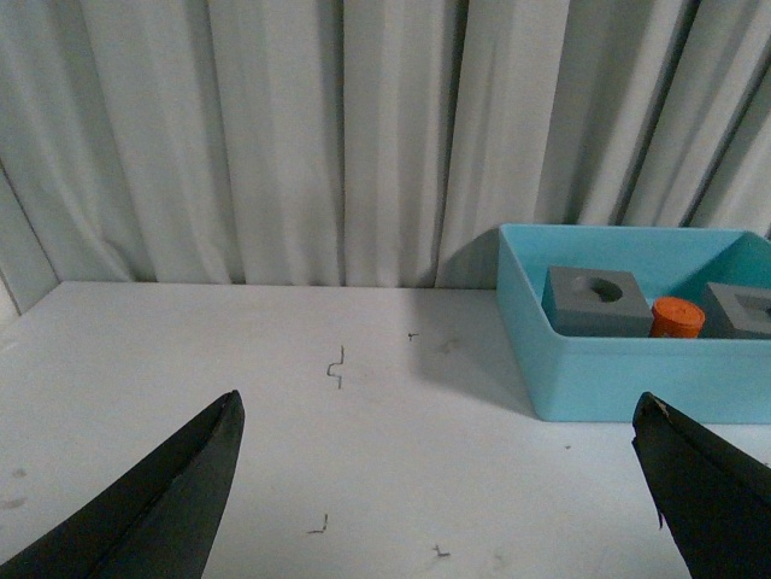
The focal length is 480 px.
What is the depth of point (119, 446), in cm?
42.8
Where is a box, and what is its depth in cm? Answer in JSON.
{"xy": [582, 379], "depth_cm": 41.5}
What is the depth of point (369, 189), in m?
0.57
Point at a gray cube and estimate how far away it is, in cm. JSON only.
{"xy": [587, 302], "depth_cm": 47.5}
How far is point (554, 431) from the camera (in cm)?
44.6
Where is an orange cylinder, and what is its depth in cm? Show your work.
Pixel: (678, 319)
Edge pixels: (654, 317), (705, 317)
Size in the image = 705 - 654 = 51 px
True size ≈ 4.6 cm
Distance = focal length × true size / size in the image = 480 × 4.6 / 51 = 43.3 cm
